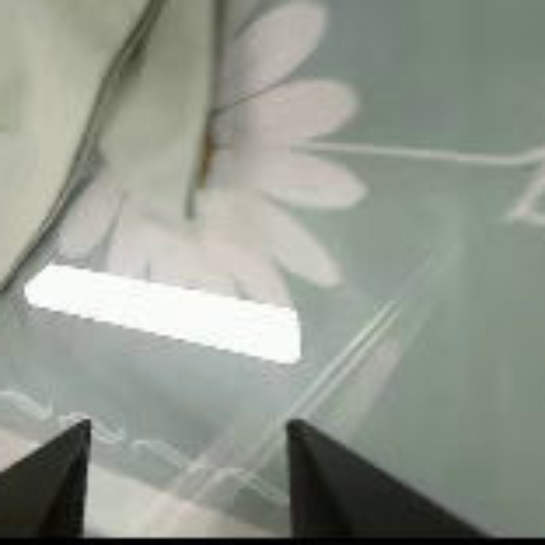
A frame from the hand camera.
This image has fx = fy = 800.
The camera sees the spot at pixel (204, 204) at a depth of 23.2 cm.
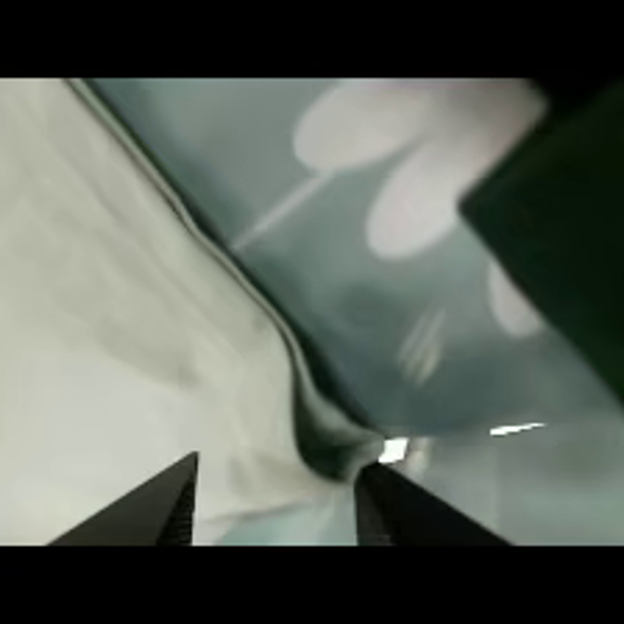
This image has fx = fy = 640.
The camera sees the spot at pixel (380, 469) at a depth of 17.9 cm.
